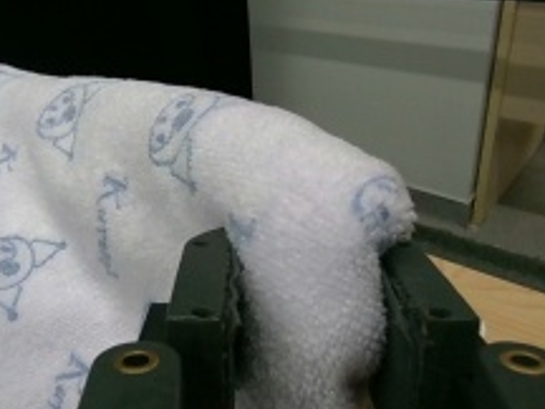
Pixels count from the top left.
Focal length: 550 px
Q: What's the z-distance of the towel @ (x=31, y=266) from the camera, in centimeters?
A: 13.9
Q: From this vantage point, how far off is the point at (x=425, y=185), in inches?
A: 60.7
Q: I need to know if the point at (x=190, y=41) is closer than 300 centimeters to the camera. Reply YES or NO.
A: YES
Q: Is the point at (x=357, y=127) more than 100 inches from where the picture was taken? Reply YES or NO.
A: NO
